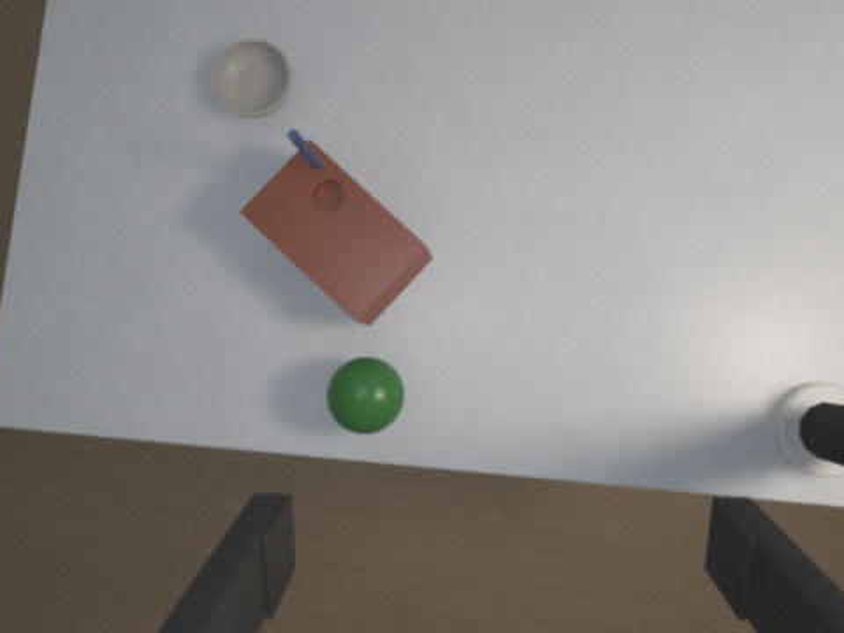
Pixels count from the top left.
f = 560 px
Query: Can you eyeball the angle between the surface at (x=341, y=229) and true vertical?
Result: 90°.
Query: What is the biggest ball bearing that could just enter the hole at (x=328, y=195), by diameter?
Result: 3 centimeters.
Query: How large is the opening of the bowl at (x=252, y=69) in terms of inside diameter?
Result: 8 centimeters.
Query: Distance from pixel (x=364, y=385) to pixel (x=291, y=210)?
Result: 18 centimeters.
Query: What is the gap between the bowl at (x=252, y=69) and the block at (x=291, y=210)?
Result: 7 centimeters.
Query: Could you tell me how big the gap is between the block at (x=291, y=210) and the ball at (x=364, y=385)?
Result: 3 centimeters.
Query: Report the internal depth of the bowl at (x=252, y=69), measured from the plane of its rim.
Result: 2 centimeters.
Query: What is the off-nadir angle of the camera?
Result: 8°.
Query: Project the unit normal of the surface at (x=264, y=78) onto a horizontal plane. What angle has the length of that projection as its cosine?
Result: 90°.
